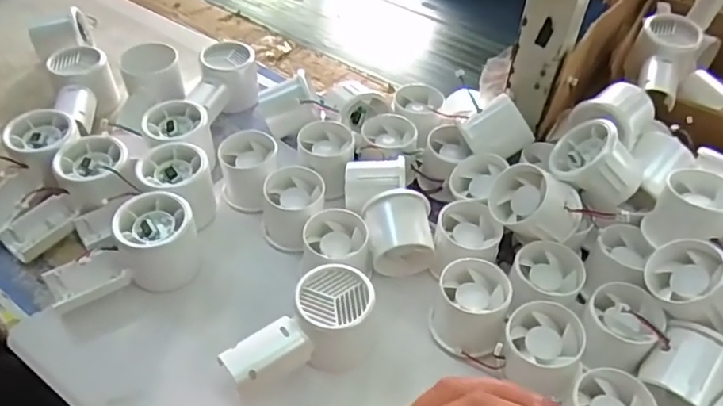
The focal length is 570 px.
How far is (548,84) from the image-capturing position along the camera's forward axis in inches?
19.83

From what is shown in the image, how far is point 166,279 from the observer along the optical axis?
0.450 meters

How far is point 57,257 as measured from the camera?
18.94 inches

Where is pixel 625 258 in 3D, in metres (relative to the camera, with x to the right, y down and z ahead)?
(0.208, 0.044, 0.450)

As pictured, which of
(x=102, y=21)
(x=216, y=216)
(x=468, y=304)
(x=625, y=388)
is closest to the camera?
(x=625, y=388)

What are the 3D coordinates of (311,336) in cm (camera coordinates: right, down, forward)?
(-3.5, 9.3, 39.9)

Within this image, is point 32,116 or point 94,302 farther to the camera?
point 32,116

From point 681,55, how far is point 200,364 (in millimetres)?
530

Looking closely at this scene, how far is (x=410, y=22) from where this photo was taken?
0.806m

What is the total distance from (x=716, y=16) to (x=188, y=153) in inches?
24.90

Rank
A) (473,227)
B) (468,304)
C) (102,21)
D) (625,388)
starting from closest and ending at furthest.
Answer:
(625,388), (468,304), (473,227), (102,21)

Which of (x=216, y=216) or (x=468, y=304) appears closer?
(x=468, y=304)

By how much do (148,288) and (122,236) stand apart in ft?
0.171

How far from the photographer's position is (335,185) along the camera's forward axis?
50.9 cm

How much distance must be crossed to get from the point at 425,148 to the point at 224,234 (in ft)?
0.640

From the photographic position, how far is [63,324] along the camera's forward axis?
43.5 centimetres

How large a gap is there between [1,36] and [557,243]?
0.686m

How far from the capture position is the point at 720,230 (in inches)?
16.18

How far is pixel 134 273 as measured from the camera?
0.440m

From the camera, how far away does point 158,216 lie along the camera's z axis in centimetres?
44.9

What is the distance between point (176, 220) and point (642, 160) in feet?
1.249

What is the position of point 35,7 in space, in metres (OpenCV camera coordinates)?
(-0.422, -0.253, 0.741)

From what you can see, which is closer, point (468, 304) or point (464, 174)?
point (468, 304)
